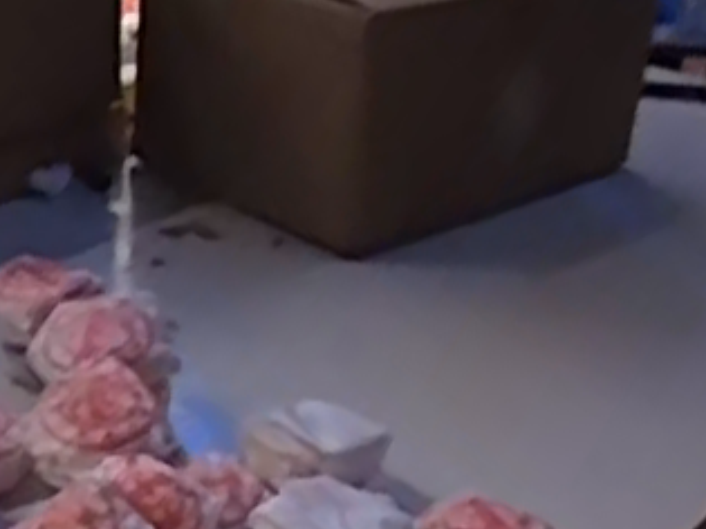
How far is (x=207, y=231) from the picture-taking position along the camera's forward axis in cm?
114.4

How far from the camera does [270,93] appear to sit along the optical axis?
116.5 centimetres

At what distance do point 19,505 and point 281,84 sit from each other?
1.443 ft

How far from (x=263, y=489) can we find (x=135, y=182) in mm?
499

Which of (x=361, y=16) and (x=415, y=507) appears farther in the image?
(x=361, y=16)

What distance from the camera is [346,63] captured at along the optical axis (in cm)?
108.2

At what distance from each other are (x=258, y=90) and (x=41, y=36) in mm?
167

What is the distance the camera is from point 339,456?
78.7 centimetres

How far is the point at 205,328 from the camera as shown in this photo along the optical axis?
1.217 metres

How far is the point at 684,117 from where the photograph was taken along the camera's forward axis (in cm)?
146.3

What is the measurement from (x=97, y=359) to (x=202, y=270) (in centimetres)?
34.2

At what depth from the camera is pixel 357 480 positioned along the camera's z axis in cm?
78.5

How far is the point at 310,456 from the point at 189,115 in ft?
1.664

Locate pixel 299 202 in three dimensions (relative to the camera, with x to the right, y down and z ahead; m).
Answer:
(-0.043, -0.049, 1.241)

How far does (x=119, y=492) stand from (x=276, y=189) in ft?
1.723

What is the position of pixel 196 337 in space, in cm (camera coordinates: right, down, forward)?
(-12.4, 5.7, 121.6)

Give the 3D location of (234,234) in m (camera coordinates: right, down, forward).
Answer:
(-0.087, -0.022, 1.131)

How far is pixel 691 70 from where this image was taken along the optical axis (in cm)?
149.7

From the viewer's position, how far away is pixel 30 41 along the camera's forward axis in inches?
44.12
